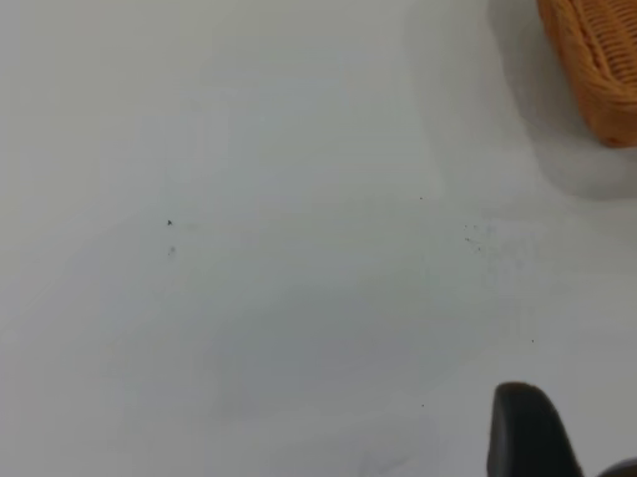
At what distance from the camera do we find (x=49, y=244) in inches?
20.14

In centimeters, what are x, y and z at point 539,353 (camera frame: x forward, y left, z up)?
(44.5, -13.0, -6.8)

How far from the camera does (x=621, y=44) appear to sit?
524 mm

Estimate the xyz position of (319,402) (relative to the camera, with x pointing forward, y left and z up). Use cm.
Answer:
(44.4, -0.1, -9.7)

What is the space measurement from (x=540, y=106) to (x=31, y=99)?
0.362 m

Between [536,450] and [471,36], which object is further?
[471,36]

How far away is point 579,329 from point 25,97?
1.367 ft

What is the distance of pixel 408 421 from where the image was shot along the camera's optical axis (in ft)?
1.424

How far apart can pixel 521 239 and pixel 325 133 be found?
153mm

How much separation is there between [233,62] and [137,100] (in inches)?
2.93

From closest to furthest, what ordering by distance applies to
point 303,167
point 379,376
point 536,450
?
point 536,450, point 379,376, point 303,167

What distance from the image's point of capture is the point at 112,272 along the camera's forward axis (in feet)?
1.633

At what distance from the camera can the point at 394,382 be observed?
1.462 feet

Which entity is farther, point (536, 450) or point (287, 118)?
point (287, 118)

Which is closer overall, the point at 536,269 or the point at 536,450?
the point at 536,450

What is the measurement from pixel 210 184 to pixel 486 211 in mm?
186

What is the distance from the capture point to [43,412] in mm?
458

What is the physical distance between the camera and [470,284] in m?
0.470

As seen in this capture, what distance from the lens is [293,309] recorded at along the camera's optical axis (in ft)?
1.554

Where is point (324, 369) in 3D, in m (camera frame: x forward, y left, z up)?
(0.454, -0.004, -0.078)

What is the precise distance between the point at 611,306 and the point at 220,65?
321mm

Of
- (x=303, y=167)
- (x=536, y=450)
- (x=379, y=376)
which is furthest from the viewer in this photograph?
(x=303, y=167)

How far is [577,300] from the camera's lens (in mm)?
458
